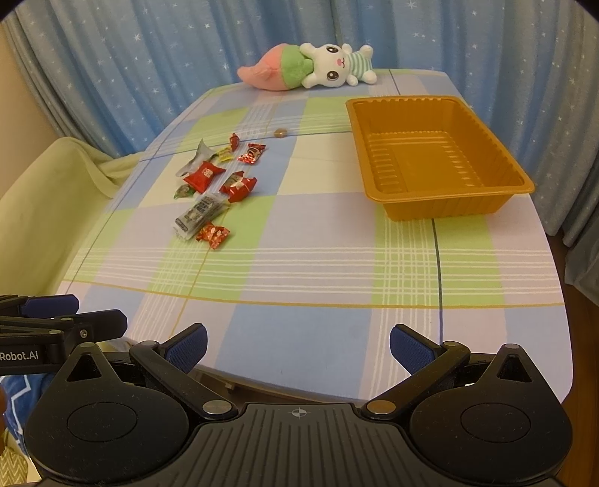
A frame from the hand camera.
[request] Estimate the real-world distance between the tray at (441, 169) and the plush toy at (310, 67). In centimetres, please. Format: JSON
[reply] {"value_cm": 44.3}
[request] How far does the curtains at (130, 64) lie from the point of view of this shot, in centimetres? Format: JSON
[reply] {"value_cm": 78.2}
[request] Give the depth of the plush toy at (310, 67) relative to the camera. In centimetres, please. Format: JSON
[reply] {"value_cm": 58.7}
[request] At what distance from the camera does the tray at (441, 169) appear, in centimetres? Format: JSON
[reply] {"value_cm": 37.5}
